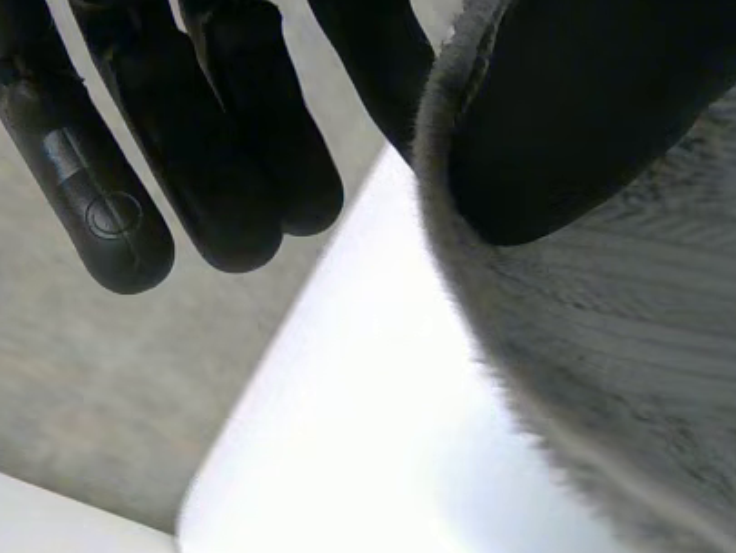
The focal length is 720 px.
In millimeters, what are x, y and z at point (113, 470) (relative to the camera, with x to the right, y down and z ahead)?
(-249, 190, 681)

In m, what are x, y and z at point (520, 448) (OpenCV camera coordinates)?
(0.079, 0.090, 0.380)

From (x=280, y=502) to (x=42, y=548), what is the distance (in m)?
0.199

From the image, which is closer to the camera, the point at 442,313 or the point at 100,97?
the point at 442,313

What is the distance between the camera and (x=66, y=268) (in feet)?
2.053

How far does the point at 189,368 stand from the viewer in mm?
693

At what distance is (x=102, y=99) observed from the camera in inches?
24.01

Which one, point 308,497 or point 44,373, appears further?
point 44,373

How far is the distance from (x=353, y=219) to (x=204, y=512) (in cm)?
31.4

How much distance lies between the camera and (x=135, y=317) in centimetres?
66.1

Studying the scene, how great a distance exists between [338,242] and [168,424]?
0.811 feet

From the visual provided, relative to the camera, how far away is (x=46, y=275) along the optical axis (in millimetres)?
620

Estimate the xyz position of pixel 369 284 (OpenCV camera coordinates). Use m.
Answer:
(0.001, 0.007, 0.606)

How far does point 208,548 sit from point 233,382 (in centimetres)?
16.3

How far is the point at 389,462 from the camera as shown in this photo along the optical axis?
0.463m

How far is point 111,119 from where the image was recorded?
617 mm

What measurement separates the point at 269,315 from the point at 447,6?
36.0 centimetres

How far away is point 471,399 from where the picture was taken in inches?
16.87

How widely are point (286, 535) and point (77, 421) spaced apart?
259mm

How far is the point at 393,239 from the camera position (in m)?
0.610
